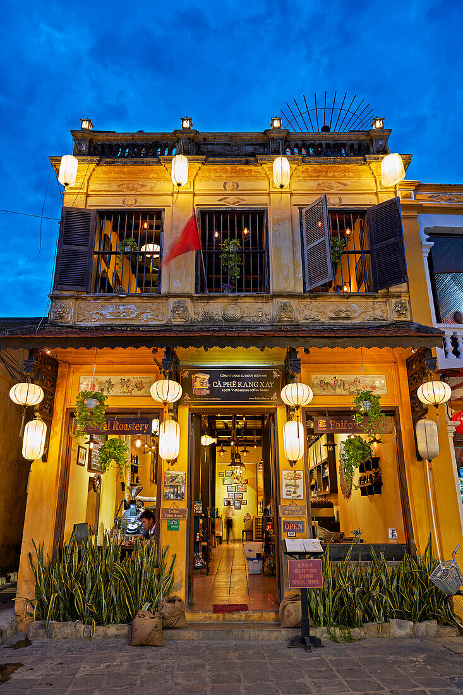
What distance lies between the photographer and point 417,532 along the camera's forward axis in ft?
27.0

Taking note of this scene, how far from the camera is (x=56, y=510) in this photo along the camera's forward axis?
8.55 m

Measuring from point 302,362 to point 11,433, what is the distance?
22.4 feet

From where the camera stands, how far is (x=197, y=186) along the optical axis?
10.0 meters

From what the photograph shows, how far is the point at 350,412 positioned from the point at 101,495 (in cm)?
704

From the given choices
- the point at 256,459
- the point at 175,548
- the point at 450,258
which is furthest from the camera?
the point at 256,459

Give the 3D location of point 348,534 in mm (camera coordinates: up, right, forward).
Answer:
(-5059, 3167, 12703)

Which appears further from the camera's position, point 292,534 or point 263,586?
point 263,586

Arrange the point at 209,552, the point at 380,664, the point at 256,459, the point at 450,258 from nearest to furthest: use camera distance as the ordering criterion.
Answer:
the point at 380,664, the point at 450,258, the point at 209,552, the point at 256,459

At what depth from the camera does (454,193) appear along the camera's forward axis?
9.94 metres

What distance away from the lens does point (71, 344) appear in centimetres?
789

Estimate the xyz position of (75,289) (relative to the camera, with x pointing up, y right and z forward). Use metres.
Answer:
(1.15, -3.07, 9.23)

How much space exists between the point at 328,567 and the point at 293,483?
1.57 metres

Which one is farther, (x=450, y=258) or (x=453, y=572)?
(x=450, y=258)

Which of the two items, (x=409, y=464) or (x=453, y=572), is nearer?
(x=453, y=572)

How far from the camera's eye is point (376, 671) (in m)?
5.63

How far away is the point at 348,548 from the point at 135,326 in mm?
5565

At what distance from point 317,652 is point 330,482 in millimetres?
8116

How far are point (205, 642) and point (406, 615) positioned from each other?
3072 millimetres

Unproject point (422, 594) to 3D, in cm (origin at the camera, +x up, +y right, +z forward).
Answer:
(-379, 294, 721)

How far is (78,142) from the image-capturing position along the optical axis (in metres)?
10.3

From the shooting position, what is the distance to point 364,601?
23.6 ft

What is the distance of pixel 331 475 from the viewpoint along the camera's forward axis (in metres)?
14.2
